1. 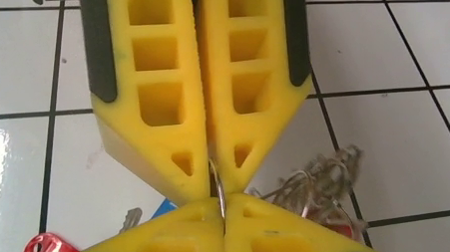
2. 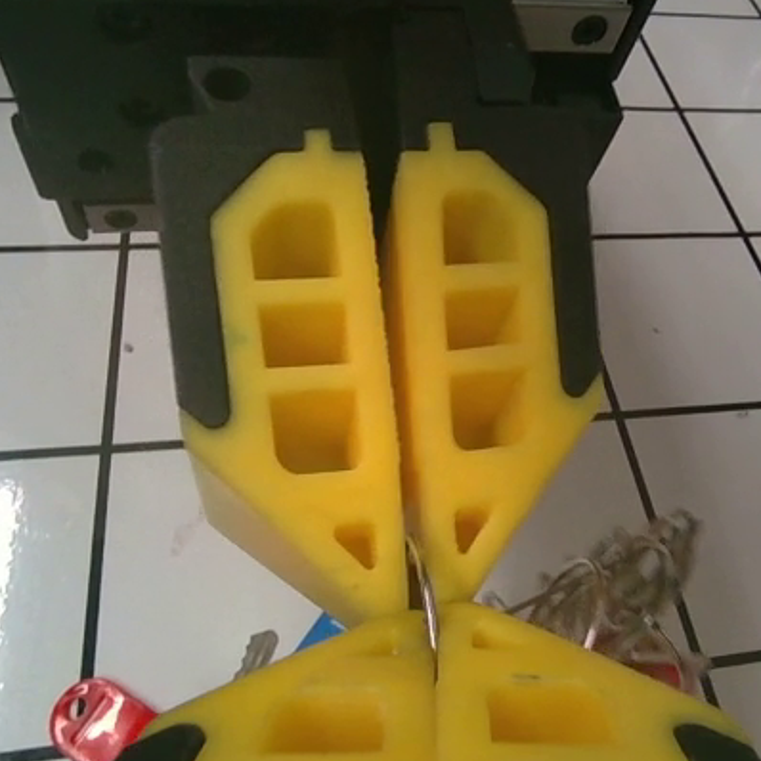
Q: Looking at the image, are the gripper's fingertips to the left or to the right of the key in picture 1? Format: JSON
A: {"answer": "right"}
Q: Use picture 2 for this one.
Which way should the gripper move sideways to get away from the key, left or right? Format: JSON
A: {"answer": "right"}
